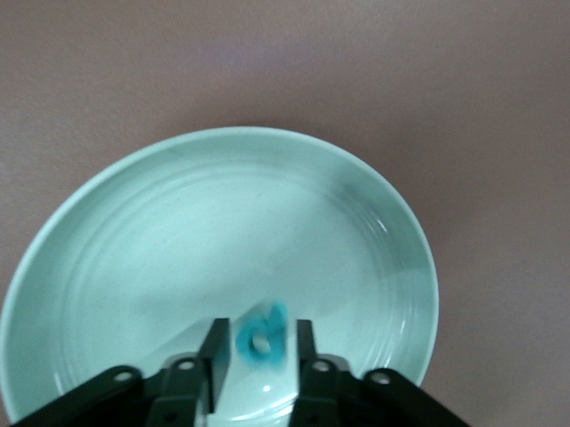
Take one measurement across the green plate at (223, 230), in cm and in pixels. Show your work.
Real span: about 18.4 cm
Edge pixels: (13, 277), (435, 277)
Span in the image = 435 - 13 = 422 px
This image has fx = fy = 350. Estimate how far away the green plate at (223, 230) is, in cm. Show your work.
Depth = focal length * real span / span in the image = 350 * 18.4 / 422 = 15.3 cm
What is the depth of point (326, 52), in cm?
16.7
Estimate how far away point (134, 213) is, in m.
0.150
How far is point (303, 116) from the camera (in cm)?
17.0
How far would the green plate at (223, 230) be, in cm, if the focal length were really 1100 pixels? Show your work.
Depth = focal length * real span / span in the image = 1100 * 18.4 / 422 = 48.0 cm
